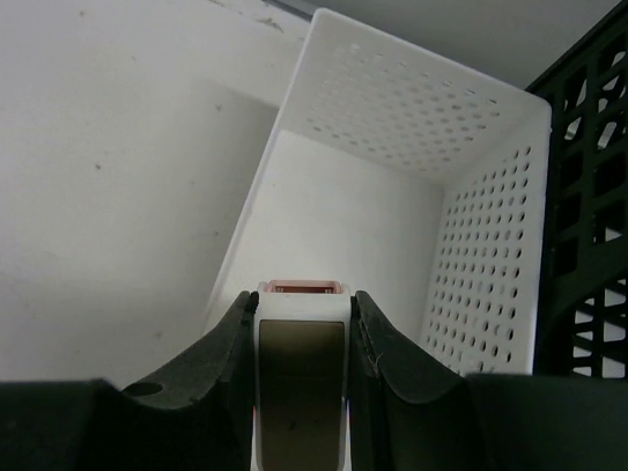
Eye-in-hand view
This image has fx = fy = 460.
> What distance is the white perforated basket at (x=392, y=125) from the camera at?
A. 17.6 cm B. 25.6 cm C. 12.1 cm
B. 25.6 cm
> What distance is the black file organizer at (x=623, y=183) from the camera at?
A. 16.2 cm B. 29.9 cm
A. 16.2 cm
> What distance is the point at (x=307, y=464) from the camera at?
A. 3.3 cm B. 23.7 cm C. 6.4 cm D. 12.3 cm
D. 12.3 cm
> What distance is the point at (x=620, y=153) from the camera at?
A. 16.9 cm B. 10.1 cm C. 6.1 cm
A. 16.9 cm
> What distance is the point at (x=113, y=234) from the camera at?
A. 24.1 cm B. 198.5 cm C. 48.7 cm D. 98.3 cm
A. 24.1 cm
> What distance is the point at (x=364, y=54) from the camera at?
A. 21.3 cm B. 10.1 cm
A. 21.3 cm
